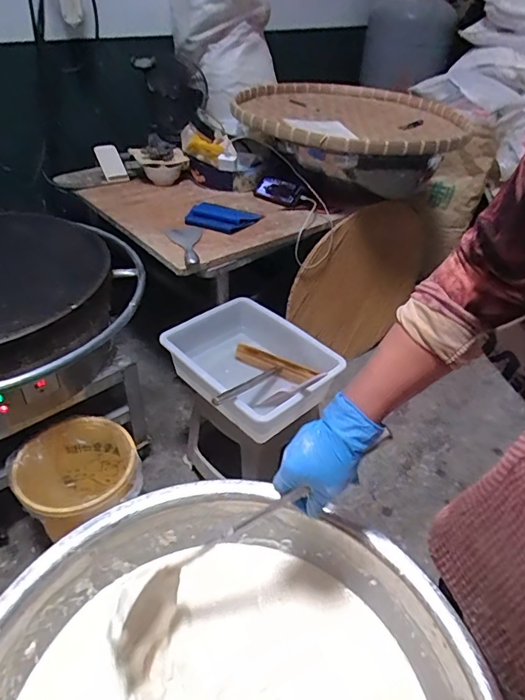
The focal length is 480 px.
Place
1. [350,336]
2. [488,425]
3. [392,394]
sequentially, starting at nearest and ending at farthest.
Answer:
[392,394], [488,425], [350,336]

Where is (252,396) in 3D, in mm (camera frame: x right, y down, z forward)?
(-23, 105, 1085)

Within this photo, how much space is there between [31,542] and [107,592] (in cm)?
63.5

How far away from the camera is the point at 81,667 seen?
0.583 metres

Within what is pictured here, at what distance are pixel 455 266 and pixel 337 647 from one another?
1.589 feet

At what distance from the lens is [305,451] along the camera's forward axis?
1.645 feet

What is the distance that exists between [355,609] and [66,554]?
14.73 inches

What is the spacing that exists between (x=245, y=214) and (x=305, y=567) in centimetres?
94.1

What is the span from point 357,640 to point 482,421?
103.8 centimetres

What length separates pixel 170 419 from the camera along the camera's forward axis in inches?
58.20

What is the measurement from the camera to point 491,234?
0.384 m

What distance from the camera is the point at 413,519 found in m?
1.258

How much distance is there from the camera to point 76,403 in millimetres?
1099

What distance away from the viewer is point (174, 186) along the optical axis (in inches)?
57.81

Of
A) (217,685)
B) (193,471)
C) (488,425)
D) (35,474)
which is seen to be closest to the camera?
(217,685)

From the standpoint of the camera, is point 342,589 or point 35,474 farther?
point 35,474

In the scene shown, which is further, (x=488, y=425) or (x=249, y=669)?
(x=488, y=425)

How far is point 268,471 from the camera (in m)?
1.080

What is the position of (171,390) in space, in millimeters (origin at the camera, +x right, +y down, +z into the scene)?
(-296, 131, 1568)

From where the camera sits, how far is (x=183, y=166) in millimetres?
1474

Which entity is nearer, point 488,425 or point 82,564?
point 82,564

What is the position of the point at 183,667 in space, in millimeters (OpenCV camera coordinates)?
(-95, 379, 576)

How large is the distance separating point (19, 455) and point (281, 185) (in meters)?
0.981
